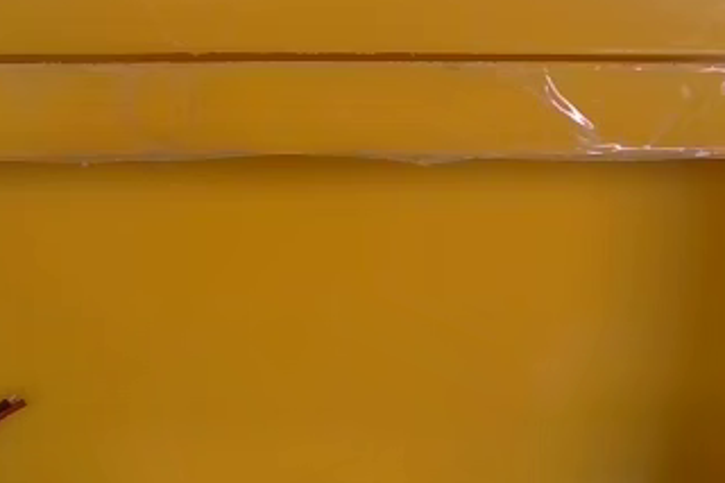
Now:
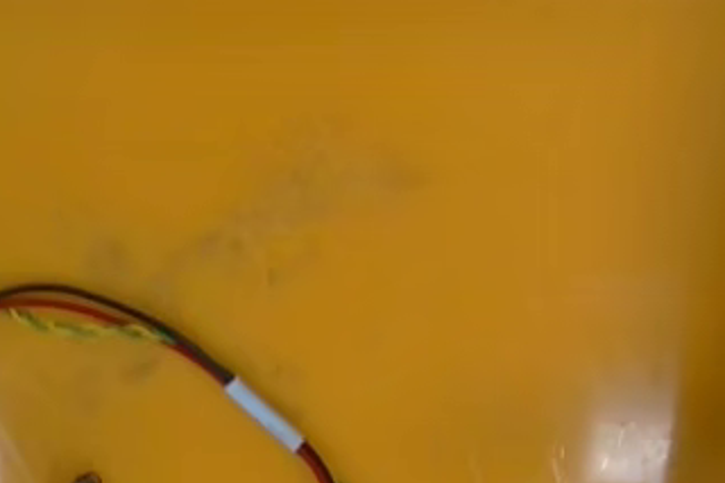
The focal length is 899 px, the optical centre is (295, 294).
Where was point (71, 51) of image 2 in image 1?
[119, 453]
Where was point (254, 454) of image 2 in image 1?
out of view
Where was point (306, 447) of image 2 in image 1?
out of view
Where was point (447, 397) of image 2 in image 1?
out of view
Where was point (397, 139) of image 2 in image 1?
out of view
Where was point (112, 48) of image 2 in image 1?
[150, 451]
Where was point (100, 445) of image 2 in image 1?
out of view
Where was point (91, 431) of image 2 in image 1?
out of view
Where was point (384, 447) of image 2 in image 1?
out of view
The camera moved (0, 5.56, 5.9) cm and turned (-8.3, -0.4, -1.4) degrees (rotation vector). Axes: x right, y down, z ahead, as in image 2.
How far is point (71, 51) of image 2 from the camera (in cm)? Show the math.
In image 1: (119, 453)
Lens distortion: small
Corrected for the turn = (119, 453) rotated by (8.3, 0.4, 1.4) degrees = (126, 317)
Shift in y = 317 - 51 = 266 px
Pixels from centre = 317 - 294 = 23 px
Depth = (focal length × move down - pixels from centre × move ahead) / shift = (899 × 5.56 - 23 × 5.9) / 266 = (4998.44 - 135.7) / 266 = 4862.74 / 266 = 18.3 cm
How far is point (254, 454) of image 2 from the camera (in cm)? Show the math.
In image 1: out of view, so can't triangulate
Depth ≈ 22.4 cm
